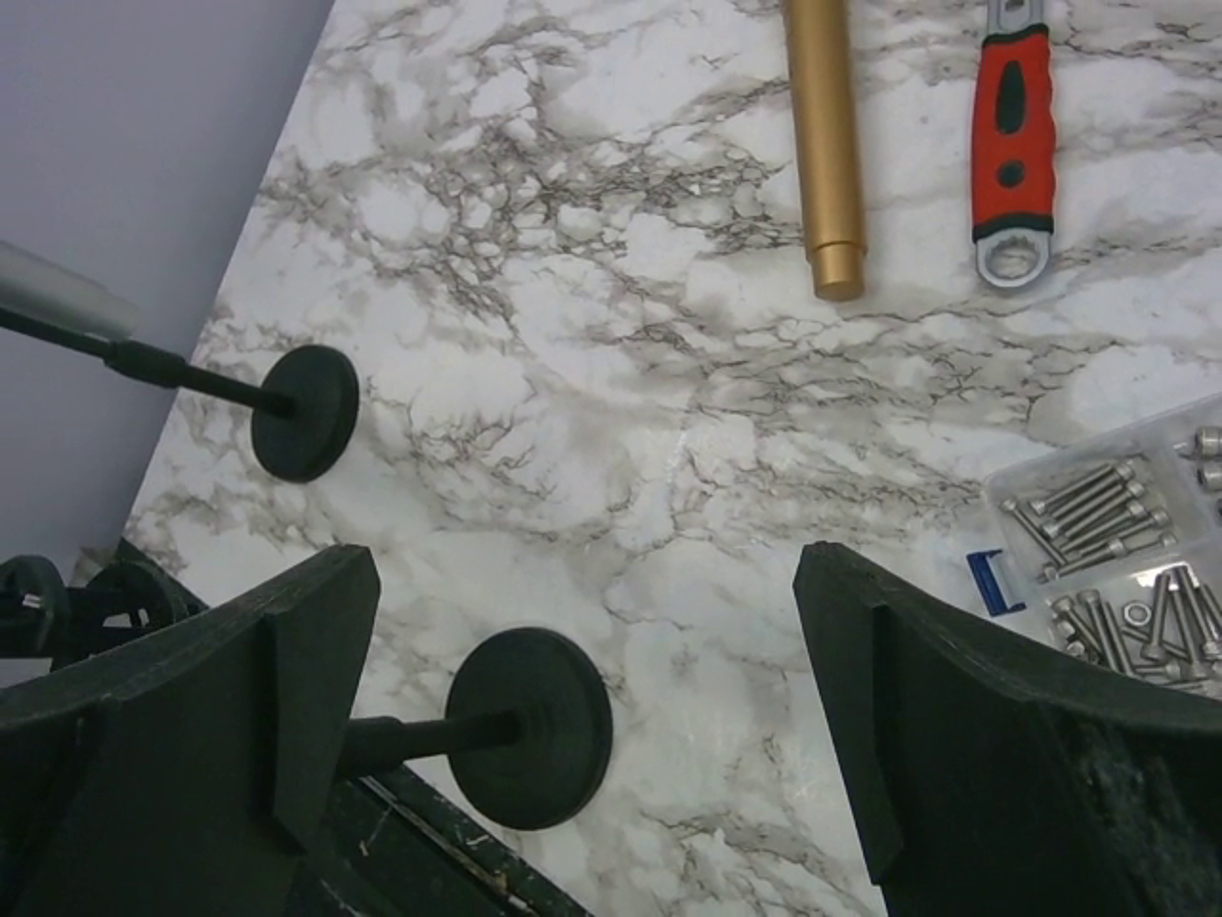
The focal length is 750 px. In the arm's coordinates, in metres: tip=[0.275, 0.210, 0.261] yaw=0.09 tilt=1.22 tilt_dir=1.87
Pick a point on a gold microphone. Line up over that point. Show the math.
Gold microphone: at (846, 237)
Going straight down, the gripper lands at: (860, 631)
Gap right in the image ≈ 0.021 m
Gap up in the image ≈ 0.188 m
Image right, in the arm's axes = (cos(yaw), sin(yaw)) = (cos(0.09), sin(0.09)) = (0.996, 0.090)
Image up, in the arm's axes = (-sin(yaw), cos(yaw)) = (-0.090, 0.996)
Move = gap right × image right + gap up × image up = 0.021 × (0.996, 0.090) + 0.188 × (-0.090, 0.996) = (0.004, 0.189) m
Target = tip + move = (0.275, 0.210) + (0.004, 0.189) = (0.279, 0.399) m
Length of the move = √(0.004² + 0.189²) = 0.189 m
Lined up already (within 0.02 m)? 0.189 ≥ 0.02, so no
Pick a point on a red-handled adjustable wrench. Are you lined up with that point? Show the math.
Red-handled adjustable wrench: at (1012, 115)
Going straight down, the gripper lands at: (860, 631)
Gap right in the image ≈ 0.102 m
Gap up in the image ≈ 0.233 m
Image right, in the arm's axes = (cos(yaw), sin(yaw)) = (cos(0.09), sin(0.09)) = (0.996, 0.090)
Image up, in the arm's axes = (-sin(yaw), cos(yaw)) = (-0.090, 0.996)
Move = gap right × image right + gap up × image up = 0.102 × (0.996, 0.090) + 0.233 × (-0.090, 0.996) = (0.081, 0.241) m
Target = tip + move = (0.275, 0.210) + (0.081, 0.241) = (0.356, 0.451) m
Length of the move = √(0.081² + 0.241²) = 0.254 m
Lined up (within 0.02 m)? 0.254 ≥ 0.02, so no
